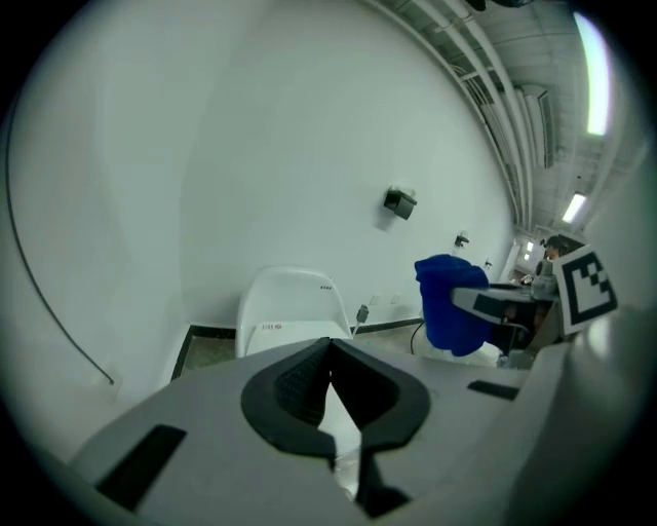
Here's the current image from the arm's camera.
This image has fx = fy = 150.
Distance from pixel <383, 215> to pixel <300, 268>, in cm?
64.9
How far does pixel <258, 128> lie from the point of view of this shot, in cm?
51.9
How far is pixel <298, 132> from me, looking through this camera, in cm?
58.1
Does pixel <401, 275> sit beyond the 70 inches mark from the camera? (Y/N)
N
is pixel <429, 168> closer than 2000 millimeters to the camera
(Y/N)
Y
